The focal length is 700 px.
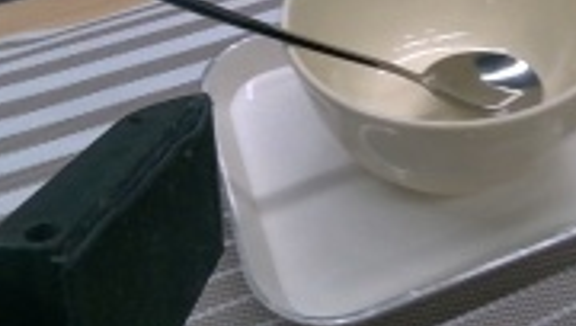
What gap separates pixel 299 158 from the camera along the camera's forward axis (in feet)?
0.95

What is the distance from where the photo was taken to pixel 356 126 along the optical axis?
22.0cm

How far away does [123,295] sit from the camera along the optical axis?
7.7 centimetres

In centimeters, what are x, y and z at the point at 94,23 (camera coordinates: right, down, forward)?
(-10.4, -7.7, 40.2)

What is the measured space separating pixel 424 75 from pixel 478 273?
8.3 centimetres

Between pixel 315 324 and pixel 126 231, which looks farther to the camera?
pixel 315 324

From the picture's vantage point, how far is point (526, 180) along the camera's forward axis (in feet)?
0.85

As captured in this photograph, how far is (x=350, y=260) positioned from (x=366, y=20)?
0.10m

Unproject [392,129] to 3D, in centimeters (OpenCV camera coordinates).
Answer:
(3.2, -1.0, 20.9)

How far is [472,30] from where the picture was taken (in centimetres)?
28.7

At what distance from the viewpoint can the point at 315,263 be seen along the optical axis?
0.839 ft

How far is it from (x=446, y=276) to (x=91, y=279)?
185 mm

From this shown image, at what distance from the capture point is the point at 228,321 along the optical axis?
0.820 ft

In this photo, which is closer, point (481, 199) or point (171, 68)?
point (481, 199)

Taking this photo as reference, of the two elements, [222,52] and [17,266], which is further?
[222,52]

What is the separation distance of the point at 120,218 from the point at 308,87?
15.6 cm

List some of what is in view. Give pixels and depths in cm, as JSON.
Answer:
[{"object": "bowl", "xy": [459, 33], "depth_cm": 28.8}]

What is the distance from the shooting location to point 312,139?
11.63 inches
